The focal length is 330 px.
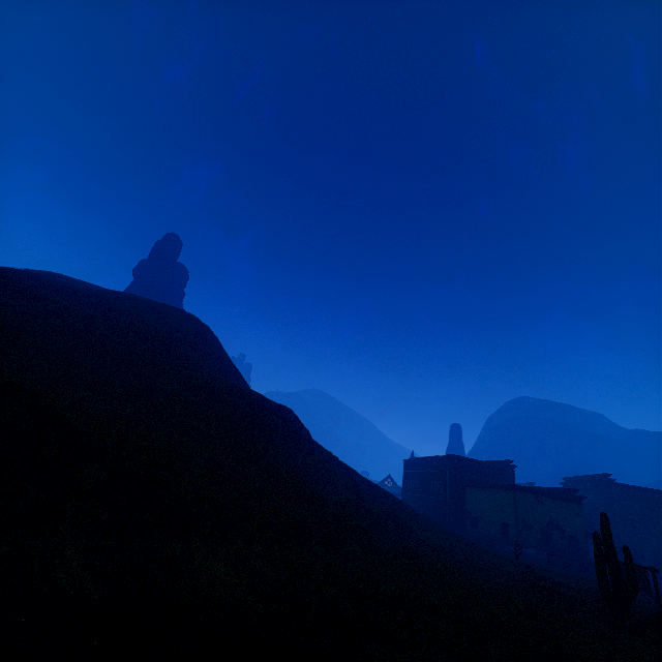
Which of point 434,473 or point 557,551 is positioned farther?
point 434,473

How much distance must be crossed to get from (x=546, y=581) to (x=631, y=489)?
41385 millimetres

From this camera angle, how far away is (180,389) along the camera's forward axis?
26219mm

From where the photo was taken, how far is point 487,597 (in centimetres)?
1444

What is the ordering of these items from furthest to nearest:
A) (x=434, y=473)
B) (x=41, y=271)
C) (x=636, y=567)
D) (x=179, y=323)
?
(x=434, y=473)
(x=41, y=271)
(x=179, y=323)
(x=636, y=567)

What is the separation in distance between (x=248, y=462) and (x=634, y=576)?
766 inches

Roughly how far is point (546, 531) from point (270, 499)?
4066 centimetres

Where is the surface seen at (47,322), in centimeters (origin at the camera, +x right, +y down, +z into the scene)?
(-2143, -66, 2498)

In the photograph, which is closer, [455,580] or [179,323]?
[455,580]

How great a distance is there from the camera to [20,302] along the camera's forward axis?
2653cm

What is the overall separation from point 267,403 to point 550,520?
3804 centimetres

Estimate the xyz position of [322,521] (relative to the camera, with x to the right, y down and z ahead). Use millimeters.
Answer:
(-481, 10441, 18109)

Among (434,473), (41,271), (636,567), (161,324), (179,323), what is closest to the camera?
(636,567)

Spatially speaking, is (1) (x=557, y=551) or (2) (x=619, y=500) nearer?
(1) (x=557, y=551)

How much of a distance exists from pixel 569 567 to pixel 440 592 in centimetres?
3507

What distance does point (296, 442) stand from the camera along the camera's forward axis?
3244cm

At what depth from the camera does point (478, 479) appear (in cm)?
5259

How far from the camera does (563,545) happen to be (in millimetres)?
39969

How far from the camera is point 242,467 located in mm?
20328

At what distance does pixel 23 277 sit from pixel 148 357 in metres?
14.5

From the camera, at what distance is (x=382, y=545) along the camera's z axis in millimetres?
20984

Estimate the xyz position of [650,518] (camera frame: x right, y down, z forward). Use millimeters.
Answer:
(46094, 27119, 47812)

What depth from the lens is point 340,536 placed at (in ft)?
60.1
